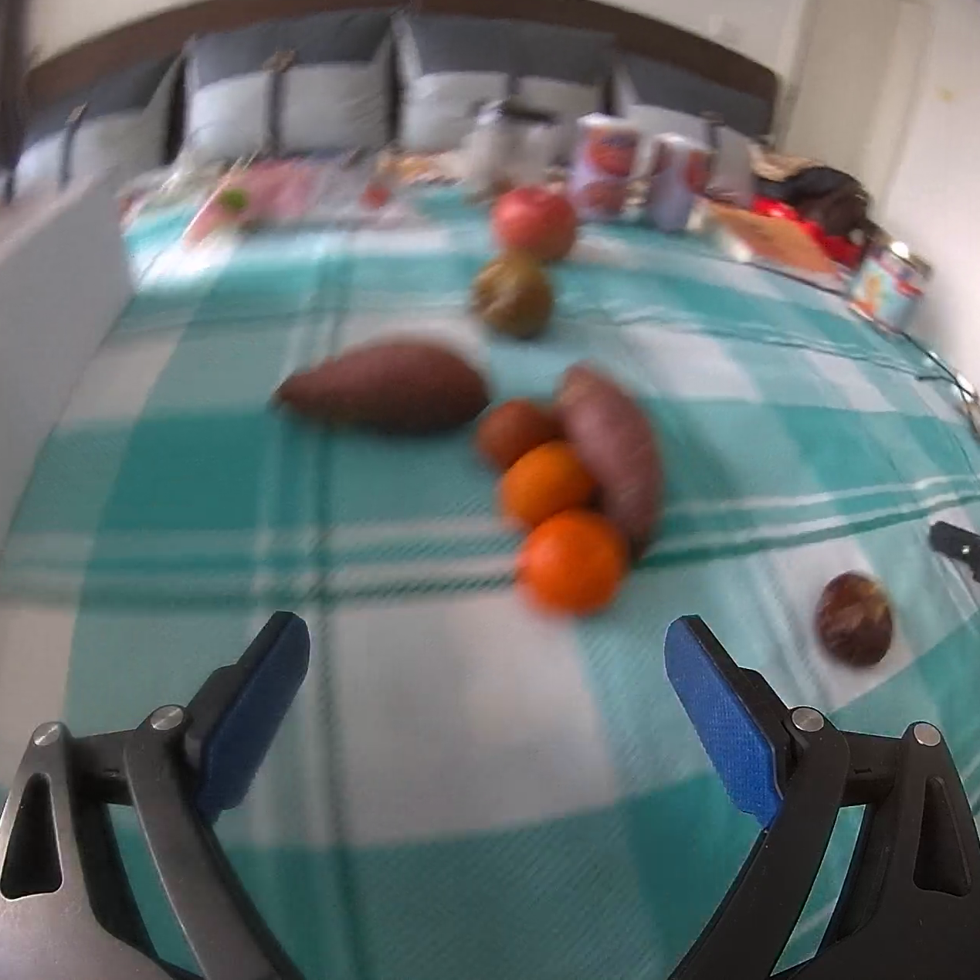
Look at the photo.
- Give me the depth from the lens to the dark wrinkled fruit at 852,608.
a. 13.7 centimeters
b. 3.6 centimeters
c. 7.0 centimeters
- a.
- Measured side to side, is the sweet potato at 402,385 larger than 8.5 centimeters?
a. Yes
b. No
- b.
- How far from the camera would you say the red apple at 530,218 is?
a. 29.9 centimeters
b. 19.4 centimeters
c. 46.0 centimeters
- a.
